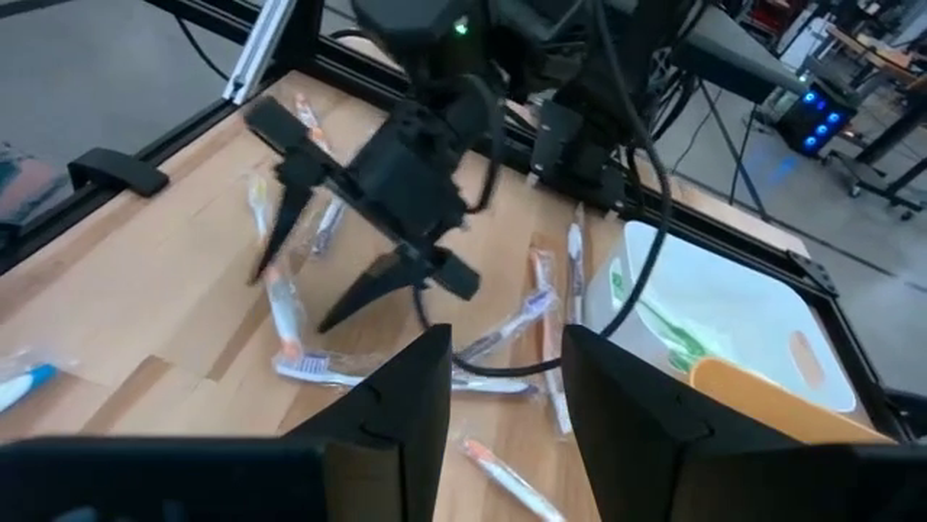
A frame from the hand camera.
Fingertips: closer than 66 cm to the toothbrush at pixel (26, 382)?
A. Yes B. No
Answer: A
